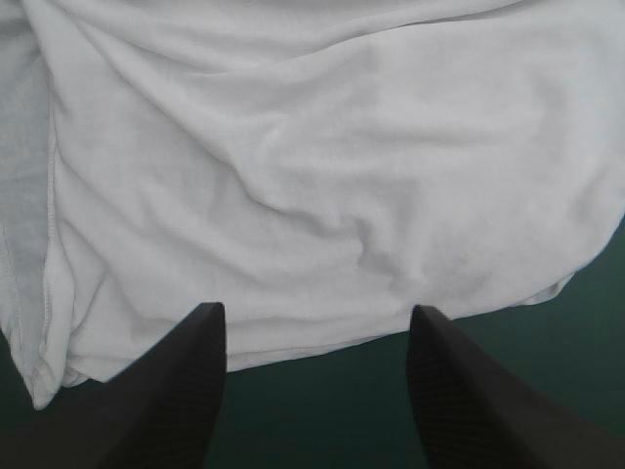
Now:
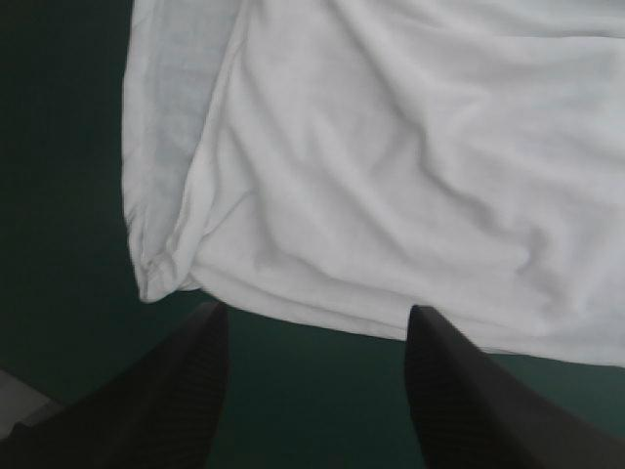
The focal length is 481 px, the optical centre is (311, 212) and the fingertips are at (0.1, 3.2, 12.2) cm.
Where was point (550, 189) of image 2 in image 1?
[356, 182]
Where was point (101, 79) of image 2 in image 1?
out of view
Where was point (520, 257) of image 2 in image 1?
[356, 249]
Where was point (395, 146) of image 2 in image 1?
[221, 186]
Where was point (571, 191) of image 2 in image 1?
[377, 177]
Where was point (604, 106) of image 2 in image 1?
[379, 94]
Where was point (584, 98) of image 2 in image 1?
[361, 93]
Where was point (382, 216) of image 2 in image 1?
[230, 253]
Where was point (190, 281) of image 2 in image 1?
[76, 375]
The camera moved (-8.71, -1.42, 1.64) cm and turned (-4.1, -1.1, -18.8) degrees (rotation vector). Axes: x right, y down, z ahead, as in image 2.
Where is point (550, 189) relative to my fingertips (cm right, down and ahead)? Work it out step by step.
In image 1: (356, 182)
Lens distortion: small
Corrected for the turn = (356, 182) rotated by (4.1, 1.1, 18.8) degrees = (378, 166)
Disparity in x = 378 − 550 = -172 px
Pixels from centre = 378 − 311 = 67 px
Depth = (focal length × move right − pixels from centre × move ahead) / disparity = (481 × (-8.71) − 67 × 1.64) / (-172) = (-4189.51 − 109.88) / (-172) = -4299.39 / (-172) = 25.0 cm
Right of the camera = (x − centre x) × depth / focal length = (550 − 311) × 25.0 / 481 = 12.4 cm
Down from the camera = (y − centre y) × depth / focal length = (189 − 212) × 25.0 / 481 = -1.2 cm
Offset = (right, down, depth) − fingertips = (12.4, -1.2, 25.0) − (0.1, 3.2, 12.2) = (12.3, -4.4, 12.8) cm
Between the fingers? no
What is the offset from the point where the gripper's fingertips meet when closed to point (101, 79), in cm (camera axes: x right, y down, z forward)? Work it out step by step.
In image 1: out of view, so can't triangulate
Estimated depth ≈ 30.6 cm
Right of the camera ≈ -13.2 cm
Down from the camera ≈ -8.3 cm
Offset = (right, down, depth) − fingertips = (-13.2, -8.3, 30.6) − (0.1, 3.2, 12.2) = (-13.3, -11.5, 18.4) cm
Between the fingers? no
